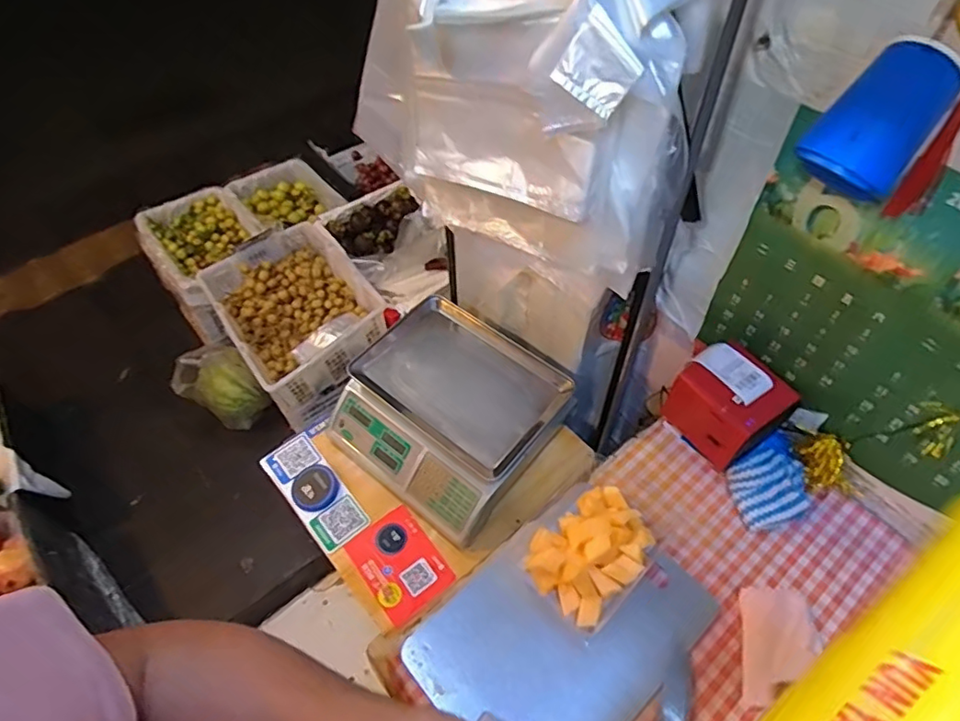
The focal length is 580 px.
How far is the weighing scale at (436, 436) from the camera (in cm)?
103.9
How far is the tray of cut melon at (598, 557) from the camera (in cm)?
76.2
